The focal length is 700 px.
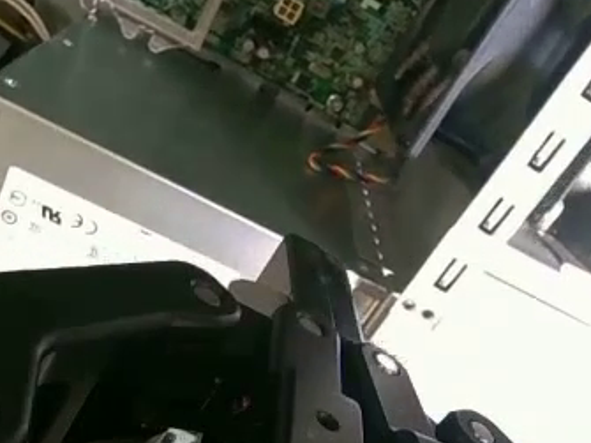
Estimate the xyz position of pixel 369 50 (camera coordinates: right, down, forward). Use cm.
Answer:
(3.5, -7.9, 33.7)

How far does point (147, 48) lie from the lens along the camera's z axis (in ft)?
1.022

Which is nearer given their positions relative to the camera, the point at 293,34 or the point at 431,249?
the point at 431,249

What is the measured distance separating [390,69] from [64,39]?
0.125 metres

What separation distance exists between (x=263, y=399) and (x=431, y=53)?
0.180 m

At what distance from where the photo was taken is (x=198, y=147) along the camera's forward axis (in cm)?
24.8

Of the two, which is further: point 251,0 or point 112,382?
point 251,0

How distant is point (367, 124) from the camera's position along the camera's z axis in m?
0.342

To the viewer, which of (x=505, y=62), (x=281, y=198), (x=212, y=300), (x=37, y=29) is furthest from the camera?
(x=37, y=29)

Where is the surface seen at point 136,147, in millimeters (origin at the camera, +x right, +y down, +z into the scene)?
(-50, -23, 221)

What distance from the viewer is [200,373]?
106 millimetres

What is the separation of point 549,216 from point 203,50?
174mm

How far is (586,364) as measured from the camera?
1.433 ft

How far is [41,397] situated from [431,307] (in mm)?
149

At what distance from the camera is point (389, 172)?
29.7 cm

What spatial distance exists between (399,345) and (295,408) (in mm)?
137

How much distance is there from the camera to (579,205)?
38.0 cm

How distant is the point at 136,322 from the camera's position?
0.094m

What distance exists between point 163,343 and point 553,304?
36.4 centimetres

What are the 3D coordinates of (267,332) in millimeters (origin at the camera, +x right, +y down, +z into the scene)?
(-5, 19, 115)

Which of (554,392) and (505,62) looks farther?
(554,392)

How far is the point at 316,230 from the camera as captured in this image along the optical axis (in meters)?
0.239

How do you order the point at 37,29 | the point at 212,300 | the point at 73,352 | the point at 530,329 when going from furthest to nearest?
the point at 530,329, the point at 37,29, the point at 212,300, the point at 73,352
